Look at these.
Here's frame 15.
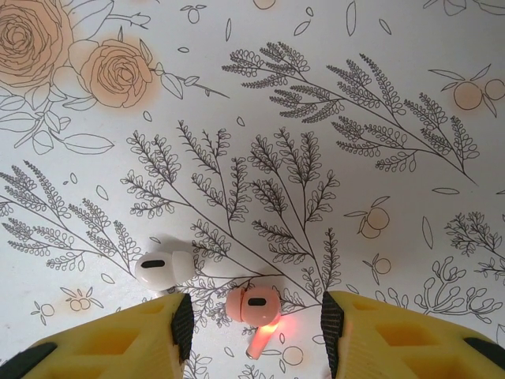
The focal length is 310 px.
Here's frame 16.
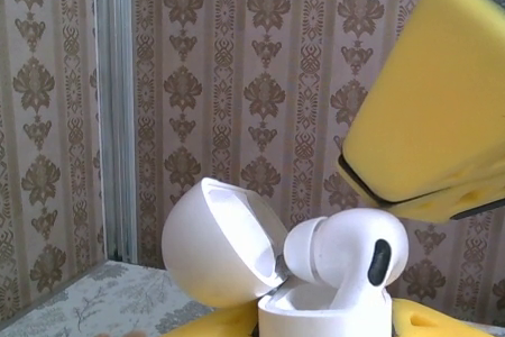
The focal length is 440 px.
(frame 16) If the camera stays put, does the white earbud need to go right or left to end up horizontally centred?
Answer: Left.
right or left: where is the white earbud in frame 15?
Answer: Left.
